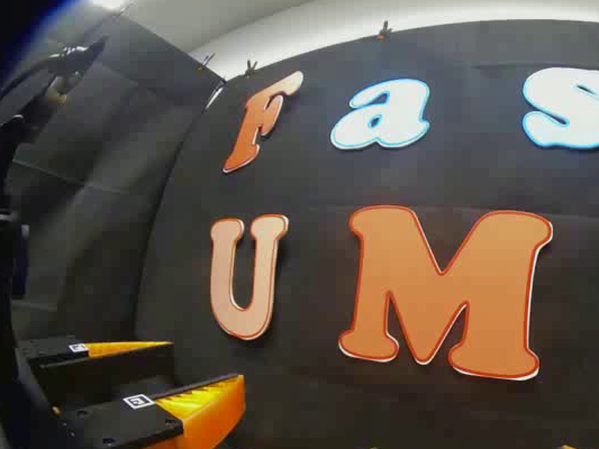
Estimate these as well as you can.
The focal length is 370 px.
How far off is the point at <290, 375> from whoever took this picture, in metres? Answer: Looks like 0.628 metres.
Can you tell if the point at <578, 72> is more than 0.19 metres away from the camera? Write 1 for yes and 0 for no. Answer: 1
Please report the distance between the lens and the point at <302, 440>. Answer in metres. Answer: The depth is 0.599 metres.
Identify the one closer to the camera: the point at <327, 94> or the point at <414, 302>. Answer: The point at <414, 302> is in front.
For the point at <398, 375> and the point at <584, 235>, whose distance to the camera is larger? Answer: The point at <398, 375> is farther.
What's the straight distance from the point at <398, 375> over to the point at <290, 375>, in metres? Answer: Roughly 0.220 metres.
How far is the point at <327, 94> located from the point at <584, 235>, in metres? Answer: Approximately 0.588 metres.
